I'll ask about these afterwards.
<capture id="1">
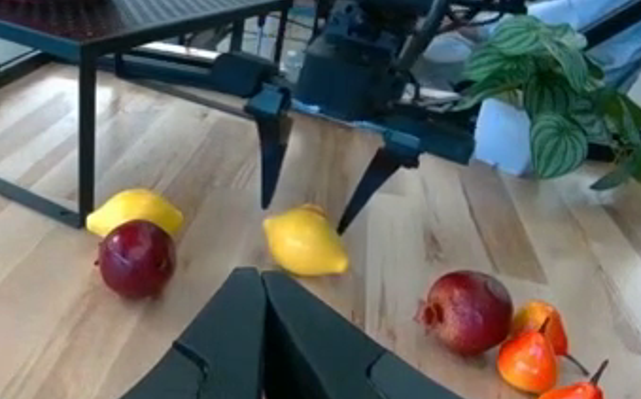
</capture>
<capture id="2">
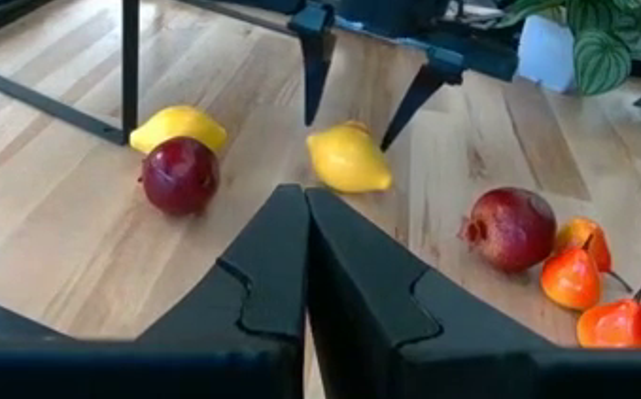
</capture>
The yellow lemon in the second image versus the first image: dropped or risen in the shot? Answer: risen
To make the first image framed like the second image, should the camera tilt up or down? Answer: down
